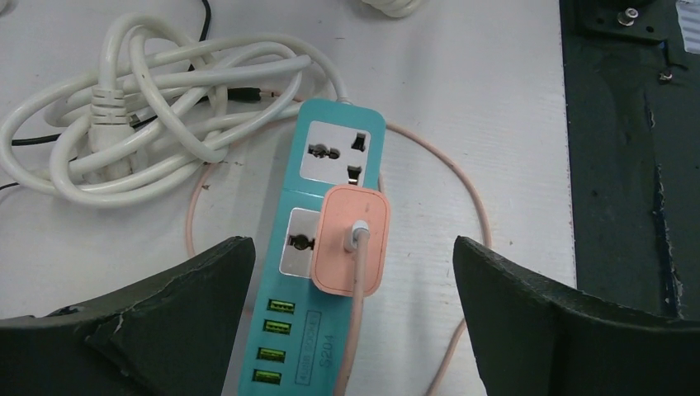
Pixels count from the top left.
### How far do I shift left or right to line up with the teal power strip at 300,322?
left: 0.9 inches

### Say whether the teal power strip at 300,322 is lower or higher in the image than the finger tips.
lower

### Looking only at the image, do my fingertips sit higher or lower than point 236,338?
higher

